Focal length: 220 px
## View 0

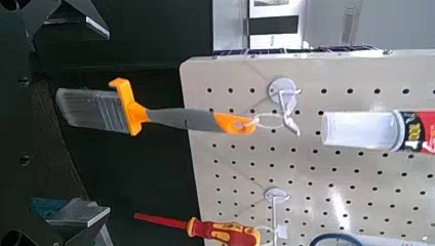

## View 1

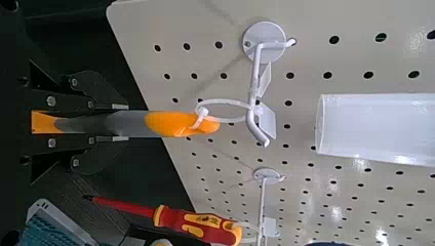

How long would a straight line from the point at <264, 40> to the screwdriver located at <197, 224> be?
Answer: about 20 cm
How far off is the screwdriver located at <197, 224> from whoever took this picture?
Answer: about 25 cm
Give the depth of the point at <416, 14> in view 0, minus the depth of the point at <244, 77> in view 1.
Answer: 62 cm
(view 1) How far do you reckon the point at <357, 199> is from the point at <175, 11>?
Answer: about 29 cm
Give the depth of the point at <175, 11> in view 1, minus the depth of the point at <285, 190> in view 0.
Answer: -17 cm
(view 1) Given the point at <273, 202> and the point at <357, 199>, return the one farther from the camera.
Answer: the point at <273, 202>
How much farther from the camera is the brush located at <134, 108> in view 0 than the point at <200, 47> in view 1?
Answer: 4 cm
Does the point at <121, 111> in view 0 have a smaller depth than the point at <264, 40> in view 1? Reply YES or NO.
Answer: NO
